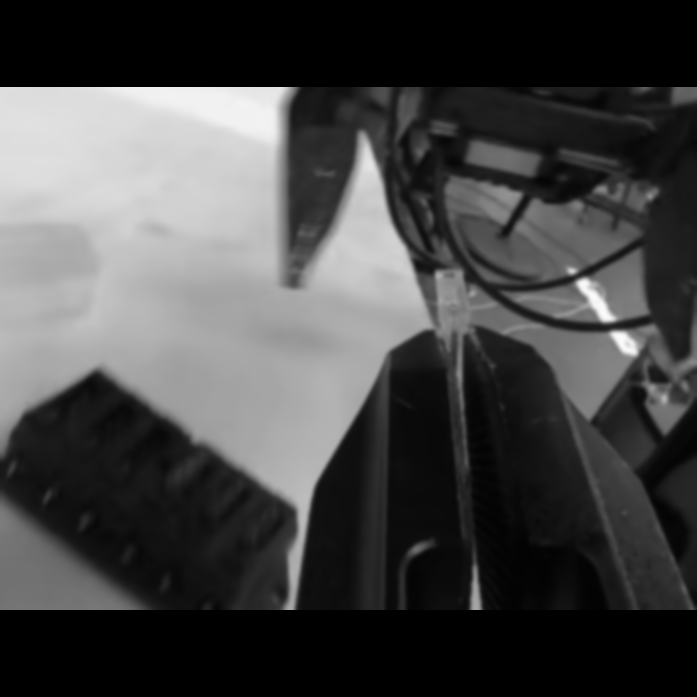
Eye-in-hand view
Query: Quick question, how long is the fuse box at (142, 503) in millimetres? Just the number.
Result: 99
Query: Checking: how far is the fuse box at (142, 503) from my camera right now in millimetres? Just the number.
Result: 184
